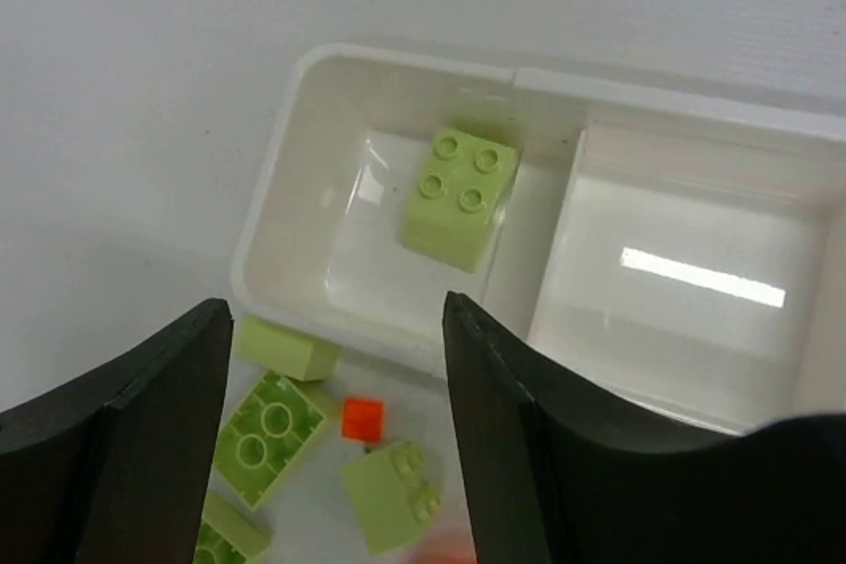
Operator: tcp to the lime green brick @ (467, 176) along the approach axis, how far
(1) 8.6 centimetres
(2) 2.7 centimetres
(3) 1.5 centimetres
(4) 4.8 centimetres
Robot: 1
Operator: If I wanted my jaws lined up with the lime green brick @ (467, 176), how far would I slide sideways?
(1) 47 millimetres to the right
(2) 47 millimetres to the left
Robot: 1
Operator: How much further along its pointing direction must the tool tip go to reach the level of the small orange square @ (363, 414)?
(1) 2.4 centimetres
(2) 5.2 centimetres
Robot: 1
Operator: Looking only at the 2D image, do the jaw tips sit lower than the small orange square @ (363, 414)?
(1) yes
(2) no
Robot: 2
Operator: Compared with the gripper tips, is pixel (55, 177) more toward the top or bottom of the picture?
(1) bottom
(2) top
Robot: 2
